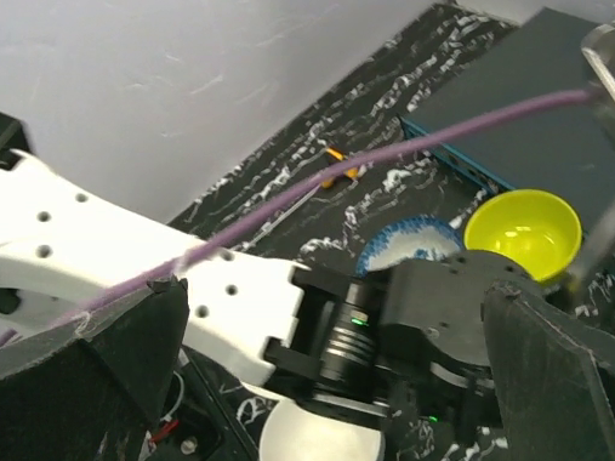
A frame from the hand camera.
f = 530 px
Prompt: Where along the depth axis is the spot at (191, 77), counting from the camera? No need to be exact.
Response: 0.78 metres

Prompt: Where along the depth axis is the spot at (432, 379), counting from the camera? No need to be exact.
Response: 0.25 metres

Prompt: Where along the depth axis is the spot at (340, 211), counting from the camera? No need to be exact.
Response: 0.74 metres

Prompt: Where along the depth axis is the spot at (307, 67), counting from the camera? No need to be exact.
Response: 0.89 metres

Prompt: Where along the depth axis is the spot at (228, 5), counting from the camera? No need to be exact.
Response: 0.76 metres

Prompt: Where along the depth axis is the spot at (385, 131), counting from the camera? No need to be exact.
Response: 0.80 metres

